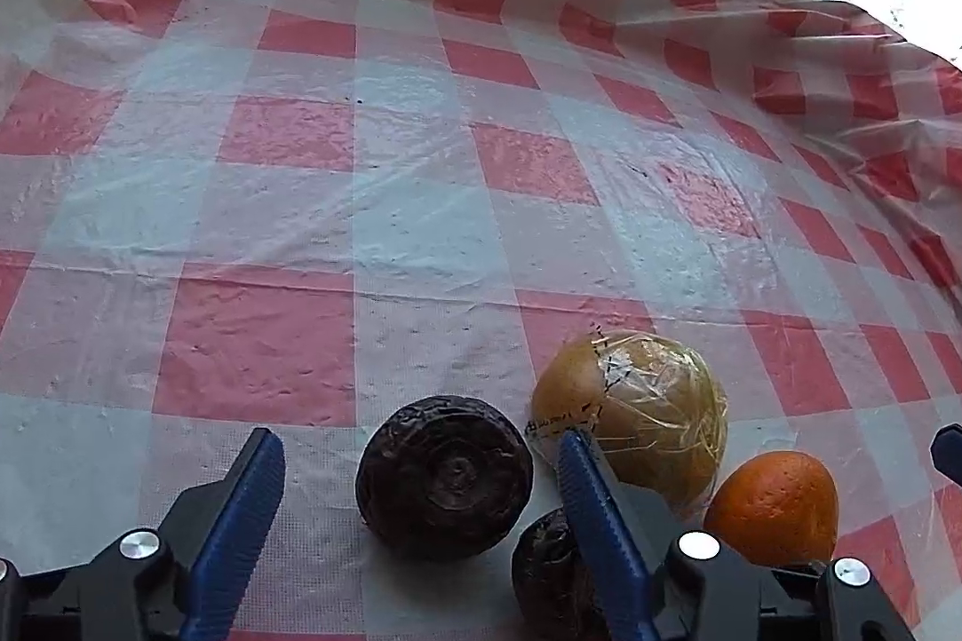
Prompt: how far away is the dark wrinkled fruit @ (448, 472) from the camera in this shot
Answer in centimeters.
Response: 11.9 centimeters

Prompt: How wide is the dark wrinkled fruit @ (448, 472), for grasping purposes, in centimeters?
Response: 4.1 centimeters

